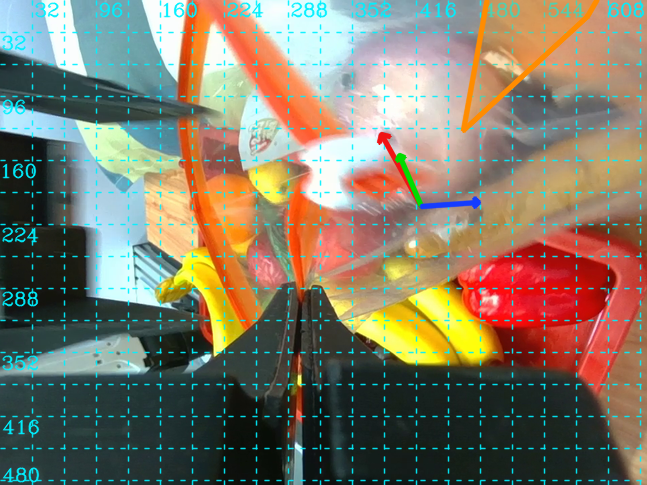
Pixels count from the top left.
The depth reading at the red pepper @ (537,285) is 29cm.
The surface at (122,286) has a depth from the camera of 90cm.
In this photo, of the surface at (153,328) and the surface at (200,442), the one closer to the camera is the surface at (200,442).
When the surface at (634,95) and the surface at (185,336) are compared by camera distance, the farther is the surface at (185,336).
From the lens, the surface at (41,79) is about 16cm away.
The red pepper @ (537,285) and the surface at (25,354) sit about 28cm from each other.
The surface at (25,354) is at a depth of 17cm.
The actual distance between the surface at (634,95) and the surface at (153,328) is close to 28cm.
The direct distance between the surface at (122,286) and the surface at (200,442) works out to 96cm.
